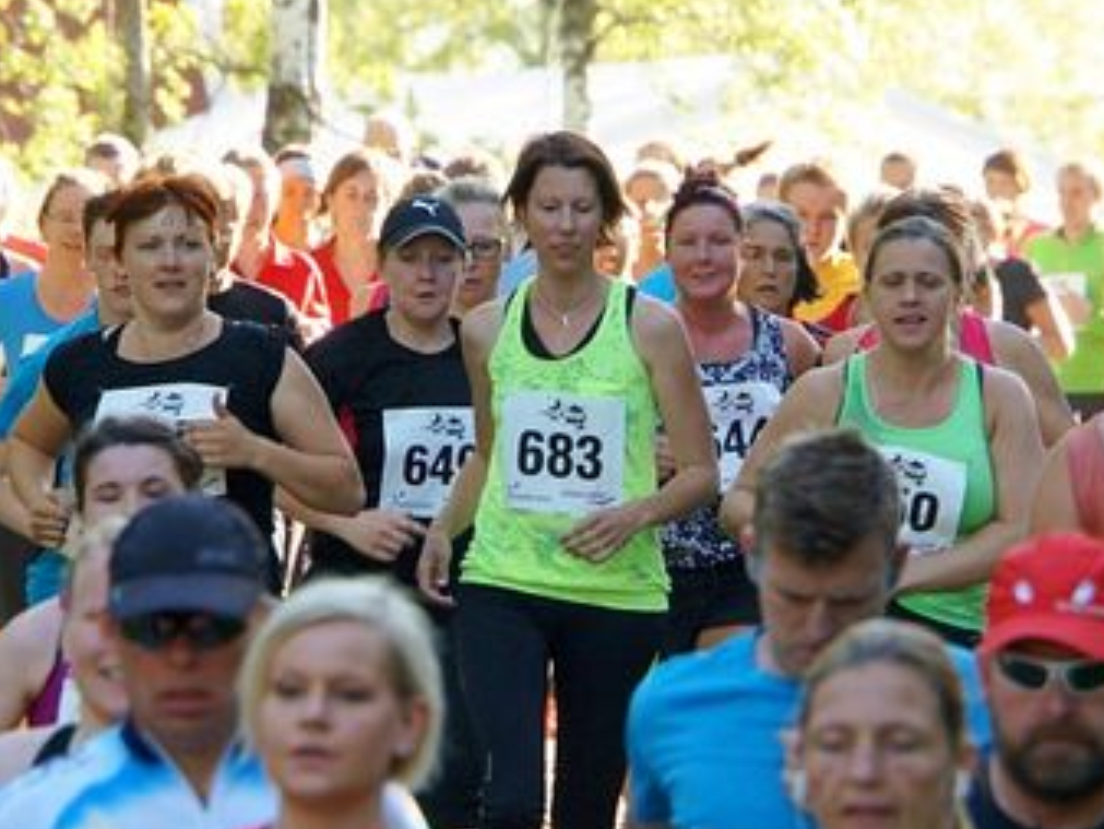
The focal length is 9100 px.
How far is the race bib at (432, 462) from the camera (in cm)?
2362.5
